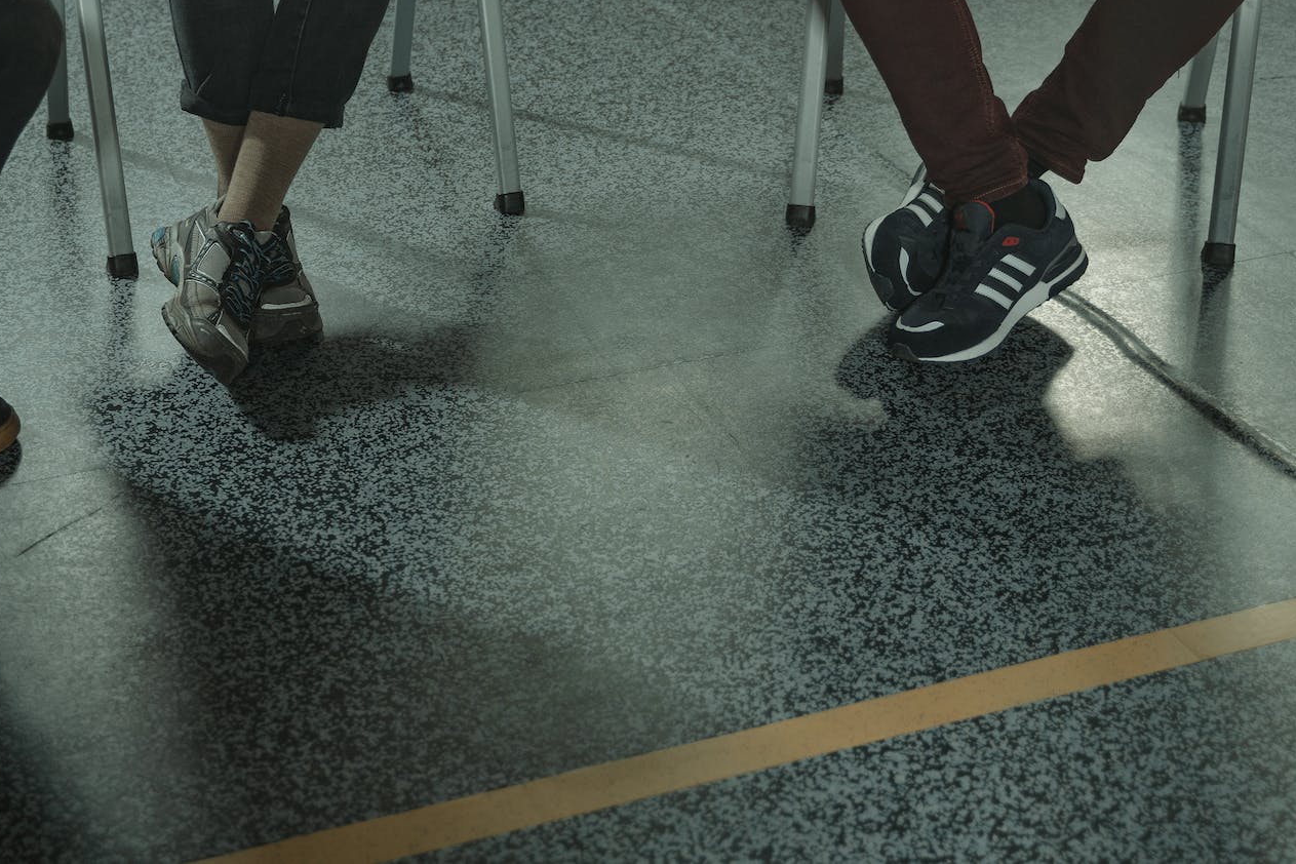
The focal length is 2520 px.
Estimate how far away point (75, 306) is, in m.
2.830
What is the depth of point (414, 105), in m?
3.322
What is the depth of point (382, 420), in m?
2.637
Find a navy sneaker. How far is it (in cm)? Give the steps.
Location: (987, 283)
Edges: (901, 357), (1066, 216)
Span in the image = sqrt((1066 - 901)^2 + (357 - 216)^2) = 217 px
True span ≈ 23.4 cm
Depth = focal length * true span / span in the image = 2520 * 23.4 / 217 = 271.7 cm
